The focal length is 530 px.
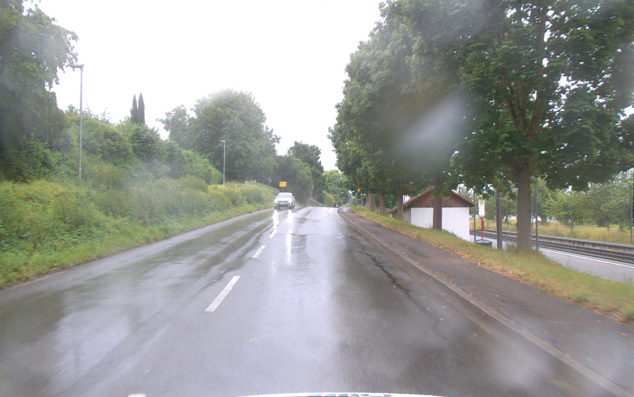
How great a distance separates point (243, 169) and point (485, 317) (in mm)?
66398

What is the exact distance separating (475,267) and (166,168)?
43862mm

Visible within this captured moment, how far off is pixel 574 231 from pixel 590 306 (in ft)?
172

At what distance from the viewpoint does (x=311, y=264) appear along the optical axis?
11.9 metres

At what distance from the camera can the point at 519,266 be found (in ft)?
33.2

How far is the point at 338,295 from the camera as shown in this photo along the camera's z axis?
8.16 metres

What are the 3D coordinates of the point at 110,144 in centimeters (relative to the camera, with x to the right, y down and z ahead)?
(-1470, -333, 3703)

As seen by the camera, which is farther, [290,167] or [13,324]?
[290,167]

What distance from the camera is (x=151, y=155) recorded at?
43.9 meters

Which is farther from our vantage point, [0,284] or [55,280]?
[55,280]

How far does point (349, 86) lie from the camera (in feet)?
74.4

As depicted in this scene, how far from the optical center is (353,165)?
1690 inches

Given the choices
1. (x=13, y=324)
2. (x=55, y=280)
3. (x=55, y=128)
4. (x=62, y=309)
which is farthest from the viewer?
(x=55, y=128)

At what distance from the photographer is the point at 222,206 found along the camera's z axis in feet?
112

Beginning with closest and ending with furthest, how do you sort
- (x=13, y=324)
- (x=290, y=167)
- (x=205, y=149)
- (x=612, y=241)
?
(x=13, y=324)
(x=612, y=241)
(x=205, y=149)
(x=290, y=167)

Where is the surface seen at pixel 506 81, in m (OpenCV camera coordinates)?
(4.93, -2.89, 14.24)

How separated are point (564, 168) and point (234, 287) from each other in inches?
372

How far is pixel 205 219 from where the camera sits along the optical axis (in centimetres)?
2554

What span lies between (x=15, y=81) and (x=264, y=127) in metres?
56.2

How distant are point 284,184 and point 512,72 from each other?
60261 mm

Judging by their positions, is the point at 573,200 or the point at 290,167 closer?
the point at 573,200

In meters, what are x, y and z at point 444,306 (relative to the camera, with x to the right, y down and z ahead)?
(1.76, 1.52, 7.65)

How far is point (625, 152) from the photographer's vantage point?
12.7 meters
